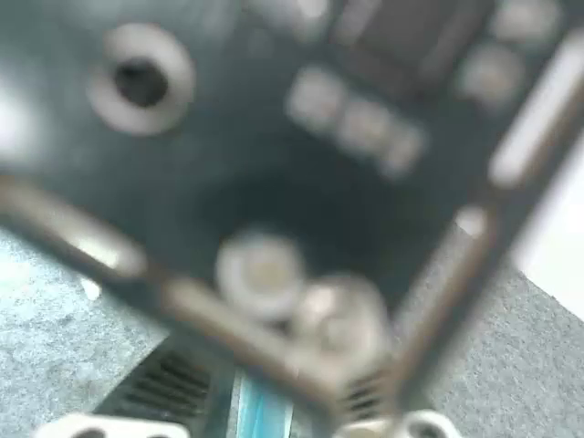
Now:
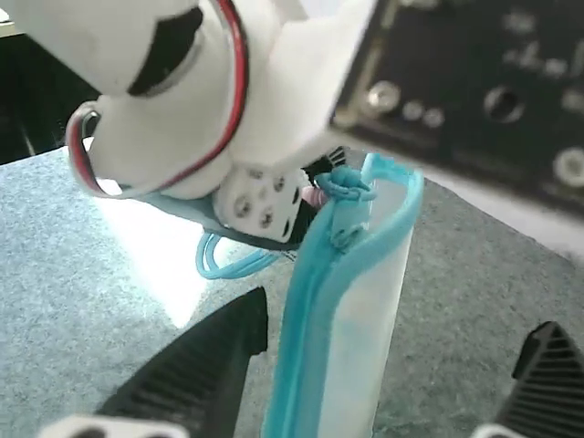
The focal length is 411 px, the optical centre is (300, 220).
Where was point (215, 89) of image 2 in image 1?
out of view
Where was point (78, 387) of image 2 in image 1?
out of view
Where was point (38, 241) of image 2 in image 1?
out of view
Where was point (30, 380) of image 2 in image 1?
out of view
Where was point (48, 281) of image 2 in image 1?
out of view
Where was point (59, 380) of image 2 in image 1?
out of view
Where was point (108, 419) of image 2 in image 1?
on the gripper
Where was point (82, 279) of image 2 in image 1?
out of view
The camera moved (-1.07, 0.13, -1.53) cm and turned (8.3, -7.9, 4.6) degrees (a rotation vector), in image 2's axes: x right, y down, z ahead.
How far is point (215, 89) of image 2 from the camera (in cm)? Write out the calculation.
Match in image 1: out of view, so can't triangulate
Estimated depth ≈ 9.2 cm
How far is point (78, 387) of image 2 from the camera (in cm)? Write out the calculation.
Match in image 1: out of view, so can't triangulate
Estimated depth ≈ 31.2 cm
